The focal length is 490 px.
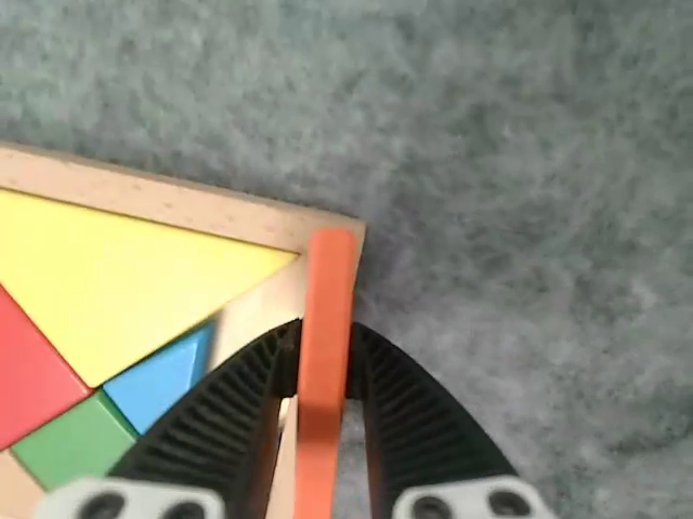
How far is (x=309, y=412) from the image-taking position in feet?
0.355

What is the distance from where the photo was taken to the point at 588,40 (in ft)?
0.368

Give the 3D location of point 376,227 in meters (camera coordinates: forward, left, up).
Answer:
(0.129, -0.009, 0.007)

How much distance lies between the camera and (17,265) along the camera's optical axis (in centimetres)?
12.9

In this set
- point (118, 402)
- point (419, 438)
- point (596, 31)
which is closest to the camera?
point (419, 438)

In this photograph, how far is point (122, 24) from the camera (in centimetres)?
12.0

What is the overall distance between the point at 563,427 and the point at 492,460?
70 millimetres

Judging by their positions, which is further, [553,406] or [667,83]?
[553,406]

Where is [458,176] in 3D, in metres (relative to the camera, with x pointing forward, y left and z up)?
(0.123, -0.029, 0.019)

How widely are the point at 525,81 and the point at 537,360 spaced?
0.073 m

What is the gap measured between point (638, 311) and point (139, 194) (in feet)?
0.430

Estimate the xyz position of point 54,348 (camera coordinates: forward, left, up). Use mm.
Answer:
(135, 78, -26)

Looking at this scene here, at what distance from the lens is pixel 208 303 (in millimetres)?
131

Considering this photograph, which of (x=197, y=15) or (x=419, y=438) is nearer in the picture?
(x=419, y=438)

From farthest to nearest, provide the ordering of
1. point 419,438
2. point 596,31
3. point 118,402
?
1. point 118,402
2. point 596,31
3. point 419,438

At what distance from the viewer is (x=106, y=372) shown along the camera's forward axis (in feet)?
0.445

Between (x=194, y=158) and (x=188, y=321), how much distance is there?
4.3cm

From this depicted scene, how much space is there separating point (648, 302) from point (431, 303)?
0.181 ft

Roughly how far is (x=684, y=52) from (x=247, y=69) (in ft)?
0.332

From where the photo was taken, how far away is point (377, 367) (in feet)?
0.359

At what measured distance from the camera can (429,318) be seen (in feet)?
0.443

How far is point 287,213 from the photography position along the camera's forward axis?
0.121m
